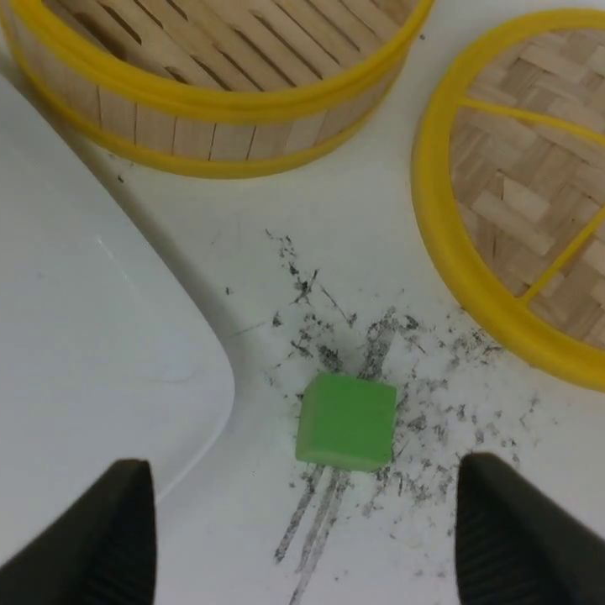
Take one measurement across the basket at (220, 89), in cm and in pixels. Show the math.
Real size ~ 17.3 cm
Edge pixels: (38, 89), (388, 89)
Size in the image = 388 - 38 = 350 px
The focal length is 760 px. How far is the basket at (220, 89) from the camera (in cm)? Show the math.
Distance from the camera = focal length * real size / size in the image = 760 * 17.3 / 350 = 37.6 cm
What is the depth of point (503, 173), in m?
0.394
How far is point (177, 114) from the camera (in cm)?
34.3
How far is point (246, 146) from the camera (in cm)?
36.7
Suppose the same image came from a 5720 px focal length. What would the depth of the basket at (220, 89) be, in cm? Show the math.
Distance from the camera = focal length * real size / size in the image = 5720 * 17.3 / 350 = 282.7 cm
